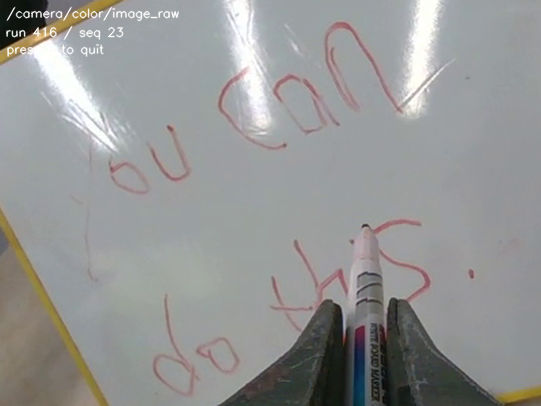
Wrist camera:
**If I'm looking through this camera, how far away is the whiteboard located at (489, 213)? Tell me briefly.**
Depth: 11.0 in.

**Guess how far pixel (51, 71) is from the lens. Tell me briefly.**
I'd estimate 13.9 in.

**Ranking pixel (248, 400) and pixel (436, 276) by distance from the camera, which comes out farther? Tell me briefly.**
Pixel (436, 276), it's more distant.

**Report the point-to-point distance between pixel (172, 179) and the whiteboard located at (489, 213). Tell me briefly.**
About 6.9 in.

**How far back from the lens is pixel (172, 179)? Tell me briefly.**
The depth is 13.6 in.

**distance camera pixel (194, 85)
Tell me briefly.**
Pixel (194, 85) sits about 12.7 in away.

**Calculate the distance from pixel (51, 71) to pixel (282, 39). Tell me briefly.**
Around 5.4 in, point to point.

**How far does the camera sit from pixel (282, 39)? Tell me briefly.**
The camera is 11.7 in from pixel (282, 39).

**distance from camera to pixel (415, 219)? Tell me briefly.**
Somewhere near 11.6 in.

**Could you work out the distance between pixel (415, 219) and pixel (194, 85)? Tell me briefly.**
It's about 5.3 in.

